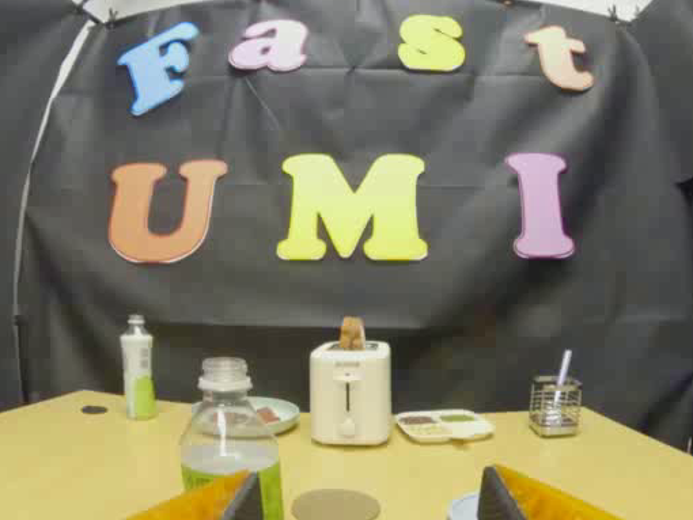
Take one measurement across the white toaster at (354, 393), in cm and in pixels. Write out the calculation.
Physical span ≈ 12.0 cm
Edge pixels: (310, 393), (389, 393)
Apparent span = 389 − 310 = 79 px
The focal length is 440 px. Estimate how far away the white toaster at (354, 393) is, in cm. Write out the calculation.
Distance from the camera = focal length × physical span ÷ apparent span = 440 × 12.0 ÷ 79 = 66.8 cm
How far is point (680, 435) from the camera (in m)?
0.869
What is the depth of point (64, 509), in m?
0.302
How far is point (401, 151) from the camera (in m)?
0.974
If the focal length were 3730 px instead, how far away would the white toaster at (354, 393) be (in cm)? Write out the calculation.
Distance from the camera = focal length × physical span ÷ apparent span = 3730 × 12.0 ÷ 79 = 566.6 cm
